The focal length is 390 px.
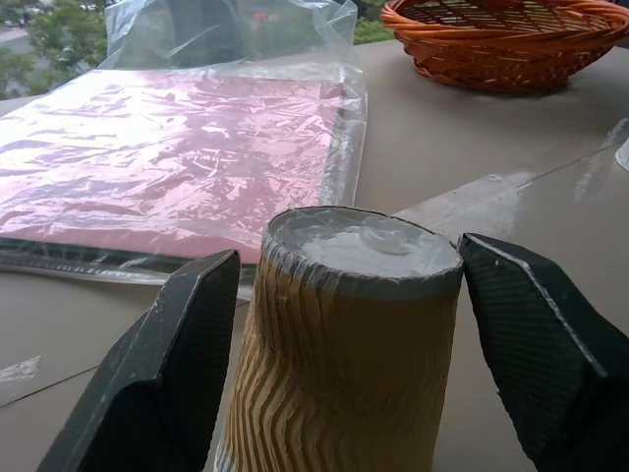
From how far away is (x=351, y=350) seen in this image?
0.082 meters

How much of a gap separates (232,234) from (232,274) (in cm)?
11.0

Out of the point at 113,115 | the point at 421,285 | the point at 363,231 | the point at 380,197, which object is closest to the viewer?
the point at 421,285

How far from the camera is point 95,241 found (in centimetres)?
20.4

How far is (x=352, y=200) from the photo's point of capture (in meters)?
0.254

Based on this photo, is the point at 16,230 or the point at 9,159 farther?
the point at 9,159

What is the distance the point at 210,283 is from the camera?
3.14 inches

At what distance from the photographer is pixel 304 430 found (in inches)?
3.47

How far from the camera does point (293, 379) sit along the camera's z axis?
88 millimetres

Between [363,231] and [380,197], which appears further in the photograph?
[380,197]

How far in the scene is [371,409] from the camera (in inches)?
3.39

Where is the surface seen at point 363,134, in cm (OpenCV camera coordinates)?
(4.0, -8.8, 32.8)

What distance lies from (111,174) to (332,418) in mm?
238

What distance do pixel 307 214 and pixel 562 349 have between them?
7.3 centimetres

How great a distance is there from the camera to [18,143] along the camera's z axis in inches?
11.75

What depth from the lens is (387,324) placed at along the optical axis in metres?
0.081

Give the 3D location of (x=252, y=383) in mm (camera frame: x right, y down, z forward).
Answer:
(-16, 37, 98)

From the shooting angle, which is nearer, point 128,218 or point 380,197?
point 128,218

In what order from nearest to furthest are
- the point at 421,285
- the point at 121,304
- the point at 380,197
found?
the point at 421,285
the point at 121,304
the point at 380,197

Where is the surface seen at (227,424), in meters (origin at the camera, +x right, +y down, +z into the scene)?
(-0.025, 0.052, 0.107)

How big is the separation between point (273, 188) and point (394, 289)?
0.587 feet

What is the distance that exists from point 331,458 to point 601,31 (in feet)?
1.403

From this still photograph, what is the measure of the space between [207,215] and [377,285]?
0.159 meters
